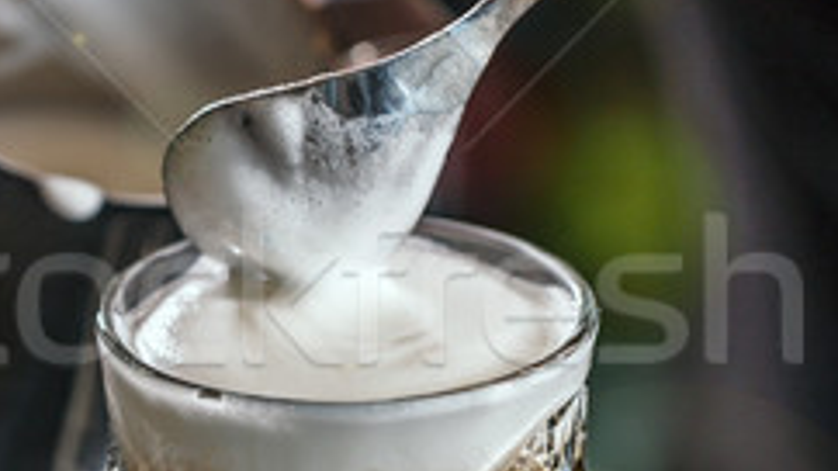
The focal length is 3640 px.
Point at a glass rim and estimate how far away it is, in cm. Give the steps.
Location: (368, 403)
Opposite edges: (105, 351), (597, 320)
Size in pixels = sqrt((597 - 105)**2 + (351 - 320)**2) = 493 px
True size ~ 7.3 cm
Depth = focal length * true size / size in pixels = 3640 * 7.3 / 493 = 53.9 cm
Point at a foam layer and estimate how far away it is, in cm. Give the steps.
Location: (348, 386)
Opposite edges: (116, 420), (590, 344)
Size in pixels = sqrt((590 - 116)**2 + (420 - 344)**2) = 480 px
True size ~ 7.0 cm
Depth = focal length * true size / size in pixels = 3640 * 7.0 / 480 = 53.1 cm
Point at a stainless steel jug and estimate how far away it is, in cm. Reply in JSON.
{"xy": [15, 254], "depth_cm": 60.1}
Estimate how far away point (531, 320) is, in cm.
54.8
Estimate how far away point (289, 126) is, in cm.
53.9
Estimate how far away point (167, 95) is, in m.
0.687
